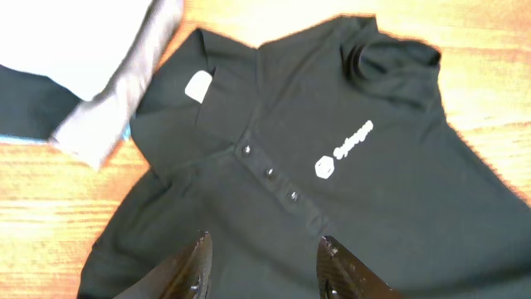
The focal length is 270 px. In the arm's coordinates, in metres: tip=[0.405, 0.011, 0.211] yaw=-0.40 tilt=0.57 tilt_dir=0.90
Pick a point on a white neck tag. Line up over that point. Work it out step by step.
White neck tag: pixel (196, 90)
Going straight down, the gripper lands at: (233, 197)
Gap right in the image ≈ -0.044 m
Gap up in the image ≈ 0.118 m
Image right, in the arm's axes = (cos(yaw), sin(yaw)) = (cos(-0.40), sin(-0.40)) = (0.921, -0.389)
Image up, in the arm's axes = (-sin(yaw), cos(yaw)) = (0.389, 0.921)
Move = gap right × image right + gap up × image up = -0.044 × (0.921, -0.389) + 0.118 × (0.389, 0.921) = (0.005, 0.126) m
New position = tip + move = (0.405, 0.011) + (0.005, 0.126) = (0.410, 0.137) m
Length of the move = √(0.005² + 0.126²) = 0.126 m
Lined up before the move (within 0.02 m)? 0.126 ≥ 0.02, so no
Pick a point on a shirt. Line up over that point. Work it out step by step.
Shirt: pixel (316, 150)
Going straight down, the gripper lands at: (233, 197)
Gap right in the image ≈ 0.095 m
Gap up in the image ≈ 0.053 m
Image right, in the arm's axes = (cos(yaw), sin(yaw)) = (cos(-0.40), sin(-0.40)) = (0.921, -0.389)
Image up, in the arm's axes = (-sin(yaw), cos(yaw)) = (0.389, 0.921)
Move = gap right × image right + gap up × image up = 0.095 × (0.921, -0.389) + 0.053 × (0.389, 0.921) = (0.108, 0.012) m
New position = tip + move = (0.405, 0.011) + (0.108, 0.012) = (0.513, 0.023) m
Length of the move = √(0.108² + 0.012²) = 0.109 m
Lined up before the move (within 0.02 m)? 0.109 ≥ 0.02, so no
